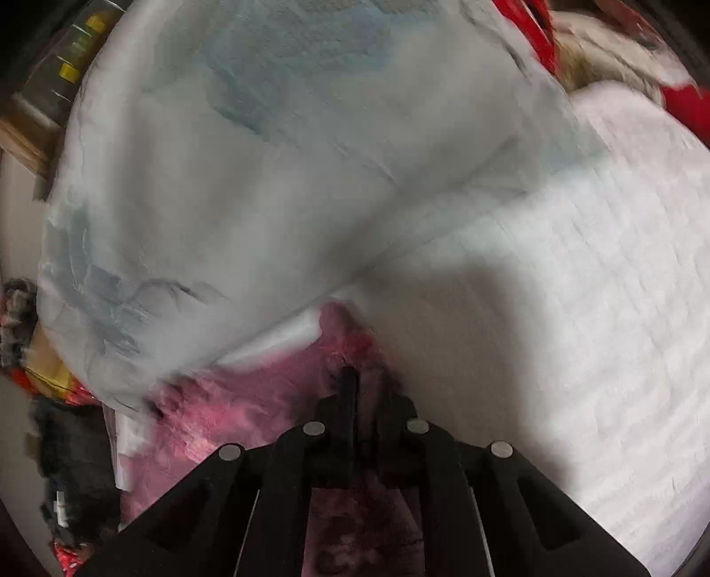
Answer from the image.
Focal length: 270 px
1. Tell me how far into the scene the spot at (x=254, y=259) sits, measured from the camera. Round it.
About 0.13 m.
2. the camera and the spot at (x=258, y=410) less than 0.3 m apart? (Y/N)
Y.
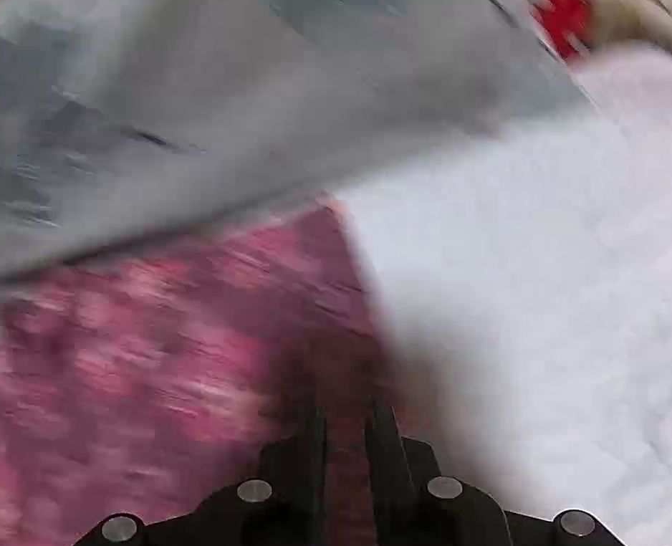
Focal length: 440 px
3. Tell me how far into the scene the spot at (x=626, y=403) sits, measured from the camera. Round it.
About 0.13 m.
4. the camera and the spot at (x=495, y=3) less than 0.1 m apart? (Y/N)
N.
